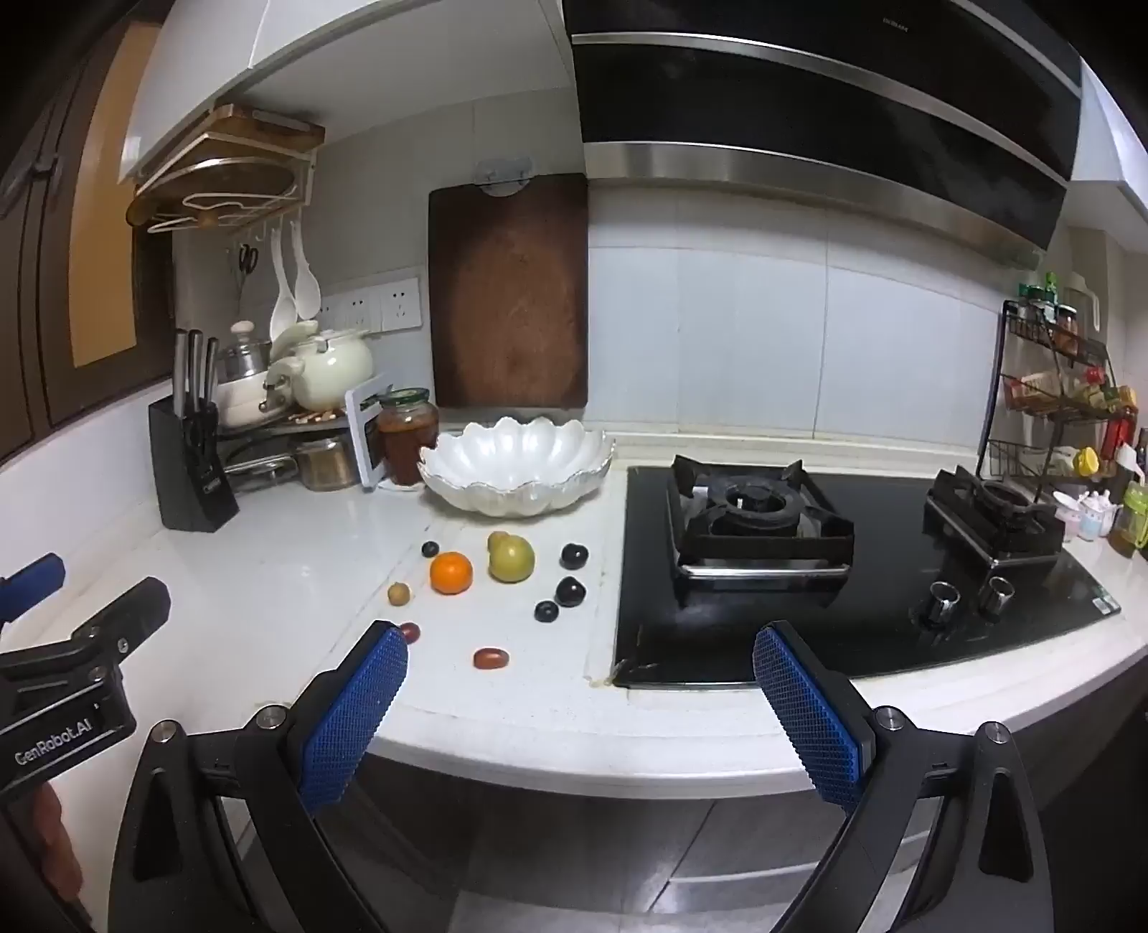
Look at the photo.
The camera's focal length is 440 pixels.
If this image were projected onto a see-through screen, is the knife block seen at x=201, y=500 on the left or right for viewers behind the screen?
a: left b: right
b
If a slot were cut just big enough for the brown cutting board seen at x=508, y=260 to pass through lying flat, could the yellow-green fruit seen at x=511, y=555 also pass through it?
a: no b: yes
b
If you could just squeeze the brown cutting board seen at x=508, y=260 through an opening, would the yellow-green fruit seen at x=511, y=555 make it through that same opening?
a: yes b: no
a
